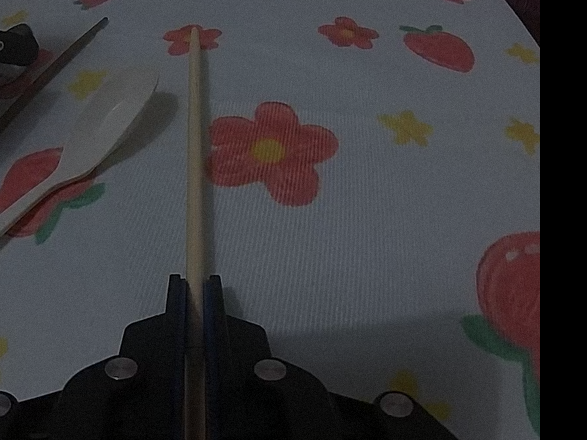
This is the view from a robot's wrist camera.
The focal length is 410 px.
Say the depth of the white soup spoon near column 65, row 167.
I'd say 0.154 metres.
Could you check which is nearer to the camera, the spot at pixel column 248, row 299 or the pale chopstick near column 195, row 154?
Closer: the spot at pixel column 248, row 299
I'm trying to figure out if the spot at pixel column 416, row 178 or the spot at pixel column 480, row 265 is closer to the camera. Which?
The spot at pixel column 480, row 265.
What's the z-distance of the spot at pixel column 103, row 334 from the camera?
Looks like 0.122 metres.
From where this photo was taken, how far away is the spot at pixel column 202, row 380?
Maybe 0.114 metres.
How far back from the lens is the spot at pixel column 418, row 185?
Depth: 0.161 metres.
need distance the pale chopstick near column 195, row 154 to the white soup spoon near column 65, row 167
Around 0.056 metres.
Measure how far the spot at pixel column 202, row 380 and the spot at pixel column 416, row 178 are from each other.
~0.115 metres
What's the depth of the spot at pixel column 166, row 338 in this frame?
0.087 metres from the camera.
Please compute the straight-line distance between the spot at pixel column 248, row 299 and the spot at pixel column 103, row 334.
Approximately 0.049 metres.
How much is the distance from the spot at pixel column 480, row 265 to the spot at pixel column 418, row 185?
Roughly 0.042 metres in a straight line.
